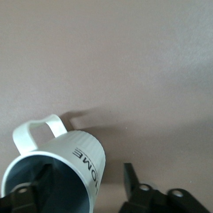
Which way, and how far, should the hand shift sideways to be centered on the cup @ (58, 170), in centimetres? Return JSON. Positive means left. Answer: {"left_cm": 3.1}
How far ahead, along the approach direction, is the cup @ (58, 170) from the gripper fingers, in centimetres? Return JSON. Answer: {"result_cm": 0.7}
